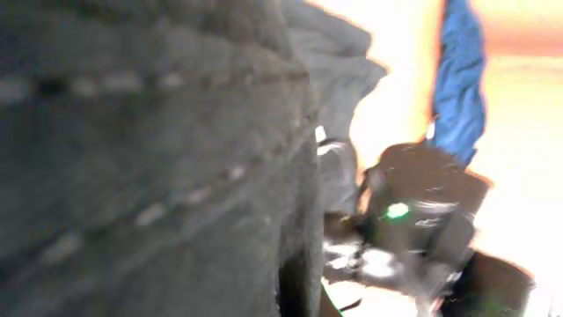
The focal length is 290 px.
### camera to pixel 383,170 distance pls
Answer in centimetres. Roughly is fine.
17

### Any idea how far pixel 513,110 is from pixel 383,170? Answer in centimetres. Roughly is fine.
80

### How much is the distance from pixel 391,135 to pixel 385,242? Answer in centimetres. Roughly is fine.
38

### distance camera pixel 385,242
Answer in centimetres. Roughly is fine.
19

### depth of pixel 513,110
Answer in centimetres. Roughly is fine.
74

